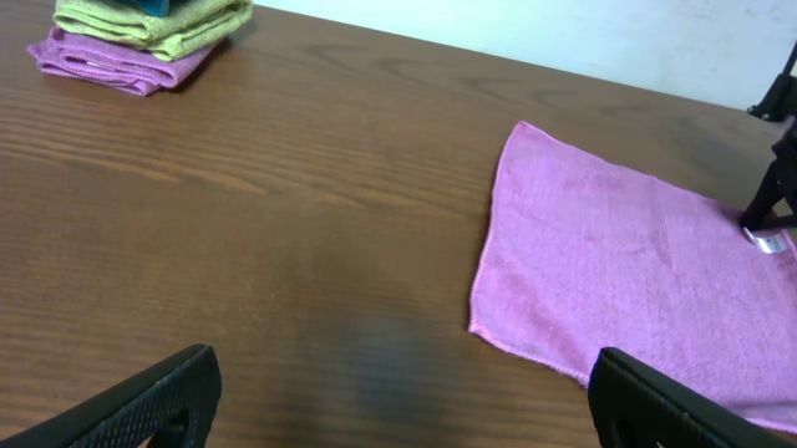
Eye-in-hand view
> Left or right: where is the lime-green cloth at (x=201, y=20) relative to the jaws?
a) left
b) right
a)
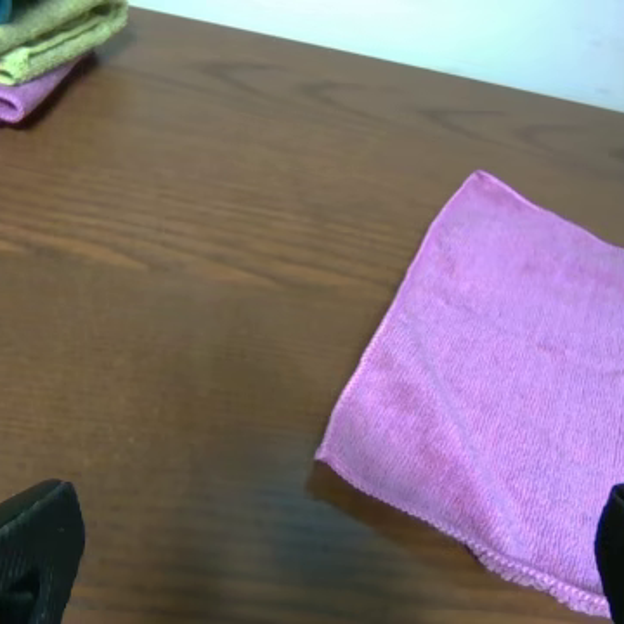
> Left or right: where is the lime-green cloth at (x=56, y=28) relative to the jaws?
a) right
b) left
b)
